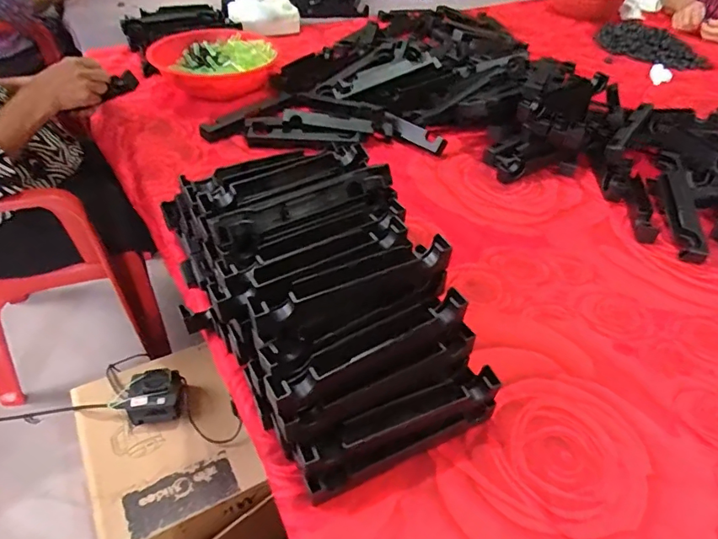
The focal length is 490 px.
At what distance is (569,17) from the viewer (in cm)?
167.0

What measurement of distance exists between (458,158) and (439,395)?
53.2 centimetres

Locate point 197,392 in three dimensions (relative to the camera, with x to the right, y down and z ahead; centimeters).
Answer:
(-28.3, 21.7, 86.8)

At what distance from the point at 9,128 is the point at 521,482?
2.971 feet

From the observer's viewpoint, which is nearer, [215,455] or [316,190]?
[316,190]

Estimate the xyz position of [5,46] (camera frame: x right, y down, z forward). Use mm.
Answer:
(-1094, -690, 1531)

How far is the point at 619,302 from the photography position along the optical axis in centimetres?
64.8

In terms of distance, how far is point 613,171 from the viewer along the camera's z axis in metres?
0.85

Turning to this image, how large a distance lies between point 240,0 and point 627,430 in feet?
4.69

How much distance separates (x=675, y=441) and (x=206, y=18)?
1.42 m

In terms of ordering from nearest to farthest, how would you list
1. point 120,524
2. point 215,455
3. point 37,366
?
point 120,524, point 215,455, point 37,366

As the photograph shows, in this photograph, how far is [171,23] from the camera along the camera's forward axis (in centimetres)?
125.9

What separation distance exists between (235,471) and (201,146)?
22.28 inches

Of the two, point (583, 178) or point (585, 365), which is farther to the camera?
point (583, 178)

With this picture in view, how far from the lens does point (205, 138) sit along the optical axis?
2.998 feet

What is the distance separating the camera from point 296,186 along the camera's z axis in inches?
21.41

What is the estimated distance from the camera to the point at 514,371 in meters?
0.56

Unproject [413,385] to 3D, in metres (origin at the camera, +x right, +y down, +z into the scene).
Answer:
(0.051, 0.108, 0.462)

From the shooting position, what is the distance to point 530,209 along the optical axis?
0.80 meters

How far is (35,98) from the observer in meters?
0.86

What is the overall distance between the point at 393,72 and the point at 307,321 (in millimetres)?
722

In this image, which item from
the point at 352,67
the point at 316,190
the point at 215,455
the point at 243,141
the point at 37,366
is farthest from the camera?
the point at 37,366
